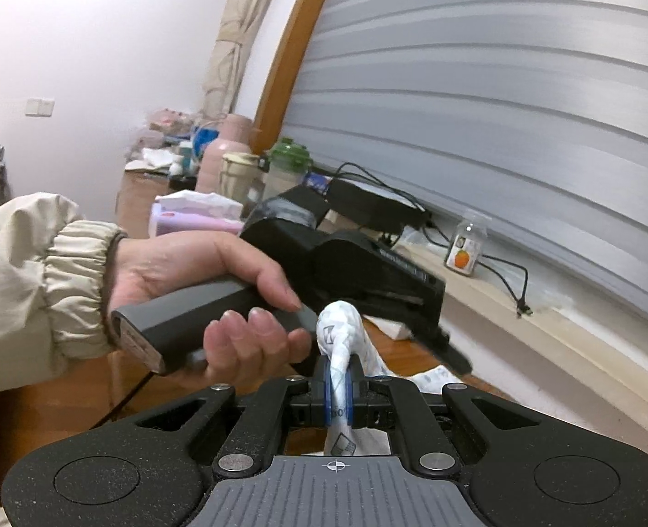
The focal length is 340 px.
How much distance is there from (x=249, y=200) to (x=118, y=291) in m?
0.654

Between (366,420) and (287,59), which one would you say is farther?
(287,59)

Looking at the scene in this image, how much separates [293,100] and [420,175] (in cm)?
65.2

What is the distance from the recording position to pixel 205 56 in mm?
1382

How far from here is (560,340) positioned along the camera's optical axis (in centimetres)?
29.7

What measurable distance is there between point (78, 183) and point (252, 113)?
0.942 m

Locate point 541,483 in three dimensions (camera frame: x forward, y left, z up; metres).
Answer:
(0.040, -0.036, -0.036)

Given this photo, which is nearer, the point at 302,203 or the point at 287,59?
the point at 302,203

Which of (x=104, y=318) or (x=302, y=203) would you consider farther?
(x=302, y=203)

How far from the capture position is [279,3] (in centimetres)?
116.4

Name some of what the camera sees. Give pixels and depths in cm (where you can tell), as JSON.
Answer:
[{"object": "orange label", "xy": [466, 250], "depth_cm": 42.3}, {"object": "black cable", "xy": [527, 283]}]

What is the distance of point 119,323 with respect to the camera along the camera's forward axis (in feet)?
0.515

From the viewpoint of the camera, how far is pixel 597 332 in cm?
35.0

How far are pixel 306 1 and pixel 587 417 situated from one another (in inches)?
53.19

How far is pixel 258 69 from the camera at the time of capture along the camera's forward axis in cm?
123.0

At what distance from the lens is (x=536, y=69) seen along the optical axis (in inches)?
16.07

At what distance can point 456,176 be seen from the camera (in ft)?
1.793

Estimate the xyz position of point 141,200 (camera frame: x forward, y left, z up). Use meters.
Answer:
(0.783, 0.469, 0.167)
